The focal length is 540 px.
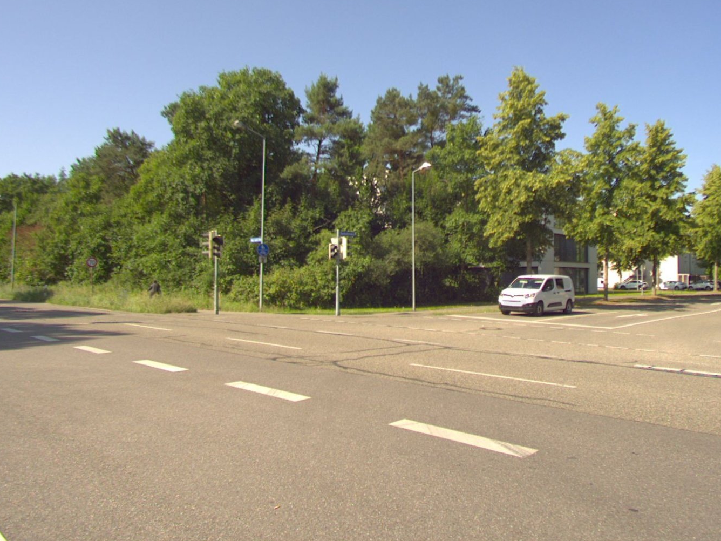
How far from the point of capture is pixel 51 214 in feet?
189

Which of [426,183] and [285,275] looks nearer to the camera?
[285,275]

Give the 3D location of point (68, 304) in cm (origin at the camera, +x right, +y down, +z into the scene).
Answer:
(-1605, 183, 3076)

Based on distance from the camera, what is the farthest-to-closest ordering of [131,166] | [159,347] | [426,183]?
[131,166], [426,183], [159,347]

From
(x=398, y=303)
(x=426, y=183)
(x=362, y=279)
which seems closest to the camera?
(x=362, y=279)

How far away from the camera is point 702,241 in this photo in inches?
2100

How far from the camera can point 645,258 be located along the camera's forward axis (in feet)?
154

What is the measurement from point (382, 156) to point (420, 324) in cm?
2666

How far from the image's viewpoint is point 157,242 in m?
34.9

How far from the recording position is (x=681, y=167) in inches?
1695

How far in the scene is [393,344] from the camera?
12.7 metres

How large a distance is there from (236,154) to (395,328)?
20477 mm

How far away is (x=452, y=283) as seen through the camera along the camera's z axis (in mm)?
36700

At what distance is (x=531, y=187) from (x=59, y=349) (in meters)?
22.4

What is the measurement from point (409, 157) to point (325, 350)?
37713 millimetres

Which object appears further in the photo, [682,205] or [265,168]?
[682,205]

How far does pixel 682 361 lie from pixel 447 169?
2484 cm

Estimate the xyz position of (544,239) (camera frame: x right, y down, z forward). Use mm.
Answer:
(10665, -1731, 30473)

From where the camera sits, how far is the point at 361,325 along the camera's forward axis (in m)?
18.8

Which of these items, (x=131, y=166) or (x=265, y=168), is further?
(x=131, y=166)

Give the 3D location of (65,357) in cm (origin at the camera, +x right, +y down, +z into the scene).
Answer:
(-531, 153, 1007)

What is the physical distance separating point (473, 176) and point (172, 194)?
62.3ft

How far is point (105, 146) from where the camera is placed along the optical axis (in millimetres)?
48326
